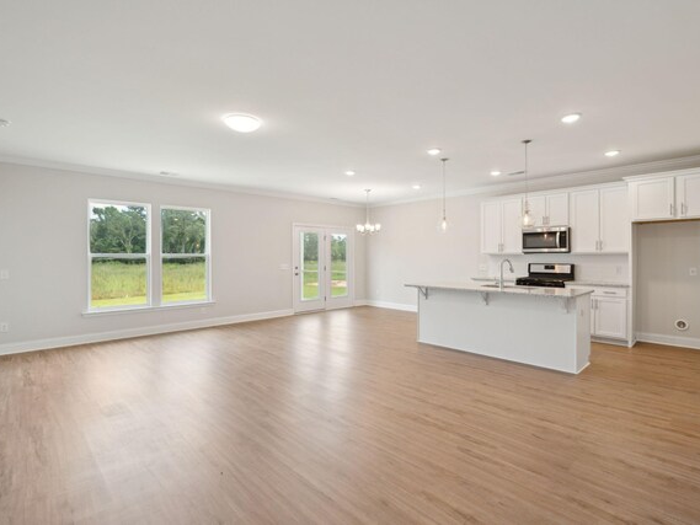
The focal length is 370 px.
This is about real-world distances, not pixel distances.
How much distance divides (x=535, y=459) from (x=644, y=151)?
463 centimetres

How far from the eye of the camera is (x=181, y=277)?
6.92 metres

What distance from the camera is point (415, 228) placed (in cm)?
893

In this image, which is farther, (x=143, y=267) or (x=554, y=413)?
(x=143, y=267)

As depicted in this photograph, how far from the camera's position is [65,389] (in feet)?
12.7

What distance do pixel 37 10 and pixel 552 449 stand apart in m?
4.21

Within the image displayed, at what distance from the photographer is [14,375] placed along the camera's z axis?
4.34 metres

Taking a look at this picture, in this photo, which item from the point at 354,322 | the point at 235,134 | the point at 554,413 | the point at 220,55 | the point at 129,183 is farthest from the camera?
the point at 354,322

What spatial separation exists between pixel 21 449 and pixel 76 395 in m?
1.08

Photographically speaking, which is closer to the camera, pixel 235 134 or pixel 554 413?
pixel 554 413

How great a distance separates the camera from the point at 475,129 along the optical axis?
13.5 feet

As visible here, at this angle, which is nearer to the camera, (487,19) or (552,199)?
(487,19)

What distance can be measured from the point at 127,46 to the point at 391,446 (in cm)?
327

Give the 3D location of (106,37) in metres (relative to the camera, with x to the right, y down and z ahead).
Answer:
(-1.55, -1.44, 2.42)

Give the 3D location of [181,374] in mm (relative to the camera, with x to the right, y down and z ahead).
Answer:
(-1921, 1279, 4303)

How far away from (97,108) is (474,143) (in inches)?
160

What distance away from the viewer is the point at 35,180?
5.48 meters

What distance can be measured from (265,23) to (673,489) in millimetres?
3633

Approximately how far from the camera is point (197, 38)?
2.42 meters

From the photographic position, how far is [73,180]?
5.80 m

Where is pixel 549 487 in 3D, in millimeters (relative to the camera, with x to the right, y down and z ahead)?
(1155, 1303, 2140)

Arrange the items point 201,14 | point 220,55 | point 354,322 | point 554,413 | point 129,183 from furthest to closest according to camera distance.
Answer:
point 354,322 > point 129,183 > point 554,413 > point 220,55 > point 201,14

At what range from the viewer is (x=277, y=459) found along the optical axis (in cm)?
251
